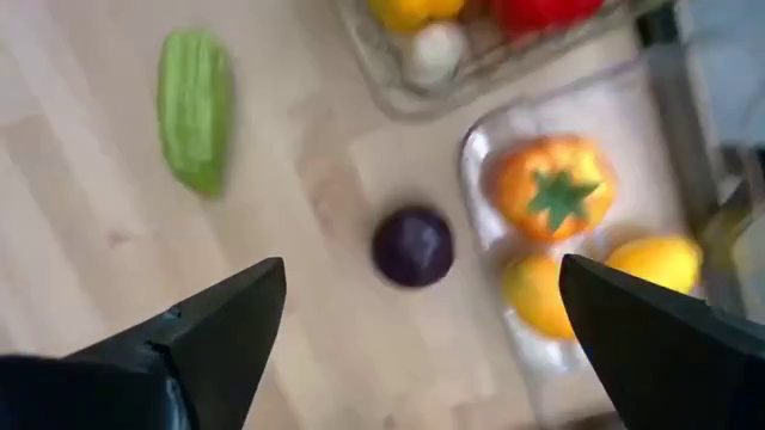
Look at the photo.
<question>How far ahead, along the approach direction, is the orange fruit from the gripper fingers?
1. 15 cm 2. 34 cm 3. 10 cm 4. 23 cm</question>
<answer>1</answer>
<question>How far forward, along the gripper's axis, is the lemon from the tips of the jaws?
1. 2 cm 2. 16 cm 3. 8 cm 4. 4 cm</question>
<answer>2</answer>
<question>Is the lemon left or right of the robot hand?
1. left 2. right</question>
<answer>2</answer>
